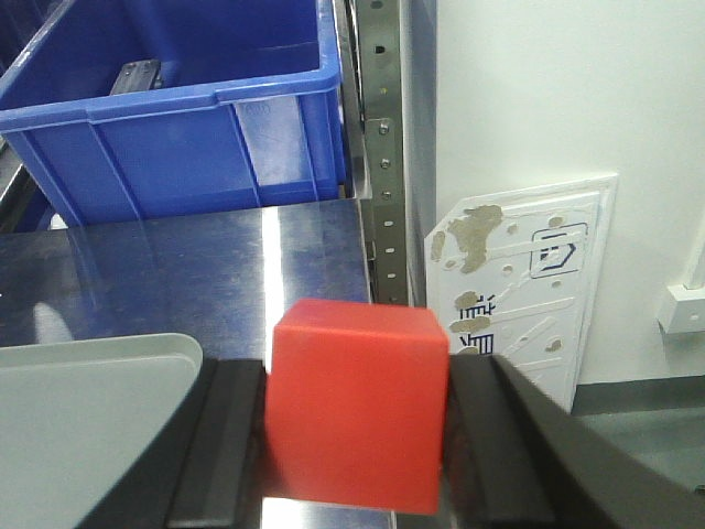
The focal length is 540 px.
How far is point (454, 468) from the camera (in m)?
0.094
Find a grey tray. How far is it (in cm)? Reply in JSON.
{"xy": [89, 408], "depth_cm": 37.5}
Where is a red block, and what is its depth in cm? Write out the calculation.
Position in the image: (359, 386)
Endpoints: (347, 505), (363, 304)
Apparent span = sqrt((363 - 347)^2 + (505 - 304)^2) = 202 px
Physical span ≈ 3.8 cm
Distance = focal length * physical span / apparent span = 540 * 3.8 / 202 = 10.2 cm
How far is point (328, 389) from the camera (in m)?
0.097
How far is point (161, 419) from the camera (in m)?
0.363
